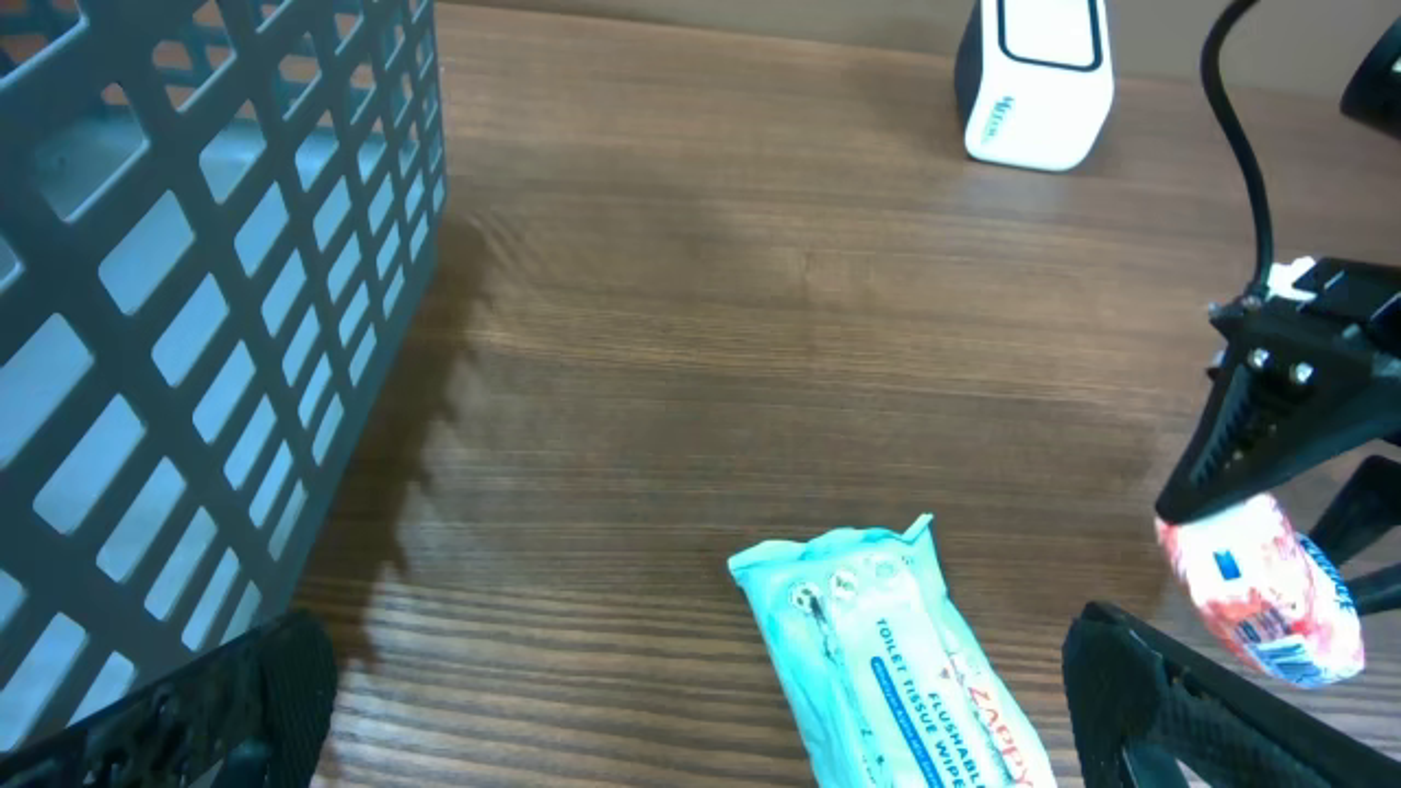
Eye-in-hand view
Question: Moving straight from the camera at a steady speed, which of the red-and-white packet at pixel [1261, 581] or the white barcode scanner would be reached sooner?
Answer: the red-and-white packet

Question: If the red-and-white packet at pixel [1261, 581] were dragged vertically to the bottom of the photo, would the bottom-right quarter contain it?
Answer: yes

Question: To reach the white barcode scanner from the image centre, should the gripper move towards or away from the image's right edge?
Answer: towards

Question: If the true camera distance of the white barcode scanner were mistakenly recorded as the distance of the red-and-white packet at pixel [1261, 581], would the recorded value for the red-and-white packet at pixel [1261, 581] be too high or too low?
Answer: too high

Question: The red-and-white packet at pixel [1261, 581] would end up on which side, right or left, if the picture were turned through 180°?
Answer: left

